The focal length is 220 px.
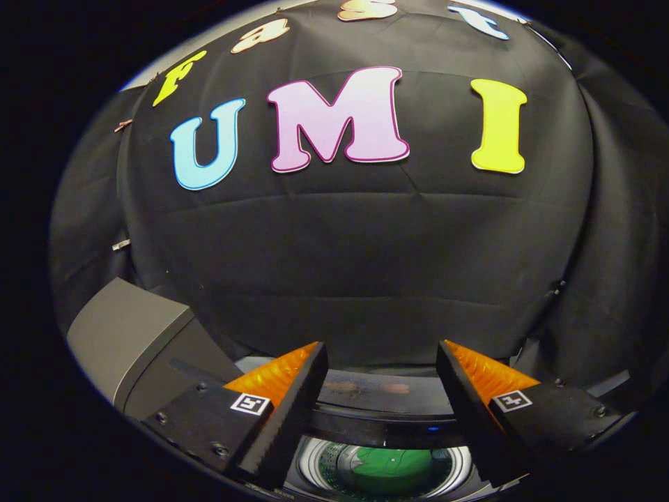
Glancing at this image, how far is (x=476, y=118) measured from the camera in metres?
0.38

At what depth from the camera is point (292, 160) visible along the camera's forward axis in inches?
21.13

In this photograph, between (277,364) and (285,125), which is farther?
(285,125)

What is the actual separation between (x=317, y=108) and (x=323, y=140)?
0.11 m

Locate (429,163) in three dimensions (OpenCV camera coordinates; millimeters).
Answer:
(216, -244, 463)

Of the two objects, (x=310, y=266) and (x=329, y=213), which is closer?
(x=329, y=213)

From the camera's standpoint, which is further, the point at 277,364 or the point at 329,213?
the point at 329,213

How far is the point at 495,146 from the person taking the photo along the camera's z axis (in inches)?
15.52

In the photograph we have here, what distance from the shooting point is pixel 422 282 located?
0.60 m

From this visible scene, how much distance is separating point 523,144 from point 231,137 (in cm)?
82.7

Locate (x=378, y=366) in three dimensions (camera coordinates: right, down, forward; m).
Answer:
(0.158, 0.562, 0.822)

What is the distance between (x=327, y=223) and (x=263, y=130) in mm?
360

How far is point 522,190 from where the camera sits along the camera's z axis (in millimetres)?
418

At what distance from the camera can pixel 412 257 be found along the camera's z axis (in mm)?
578

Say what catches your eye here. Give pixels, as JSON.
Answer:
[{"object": "washing machine", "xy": [378, 425]}]

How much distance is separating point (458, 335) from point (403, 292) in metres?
0.31

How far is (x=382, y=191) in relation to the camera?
0.52m

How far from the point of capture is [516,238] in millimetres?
477
